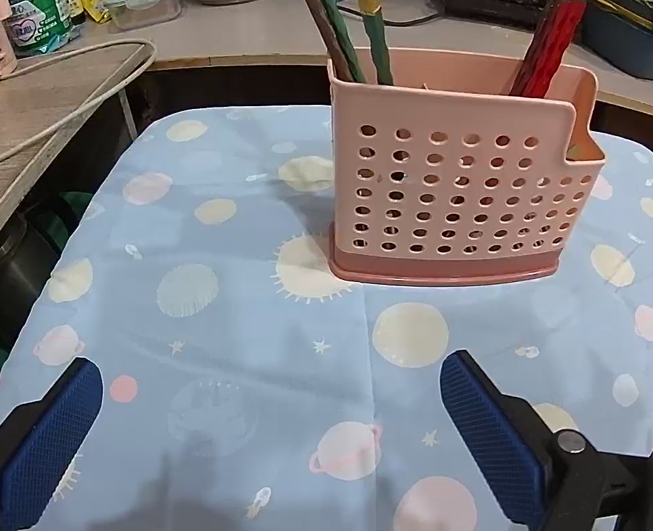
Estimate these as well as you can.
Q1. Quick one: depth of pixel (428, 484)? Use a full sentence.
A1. Measured from the camera, pixel (428, 484) is 20.3 centimeters away.

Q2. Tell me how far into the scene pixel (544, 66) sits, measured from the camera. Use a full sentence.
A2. Pixel (544, 66) lies at roughly 20.5 centimeters from the camera.

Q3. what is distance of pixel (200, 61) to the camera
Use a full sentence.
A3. Along the camera's viewing axis, pixel (200, 61) is 48.0 centimeters out.

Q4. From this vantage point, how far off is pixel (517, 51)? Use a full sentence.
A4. Measured from the camera, pixel (517, 51) is 52.4 centimeters away.

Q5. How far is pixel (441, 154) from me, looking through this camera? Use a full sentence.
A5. In camera coordinates, pixel (441, 154) has a depth of 21.4 centimeters.

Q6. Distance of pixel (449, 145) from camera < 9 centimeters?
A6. No.

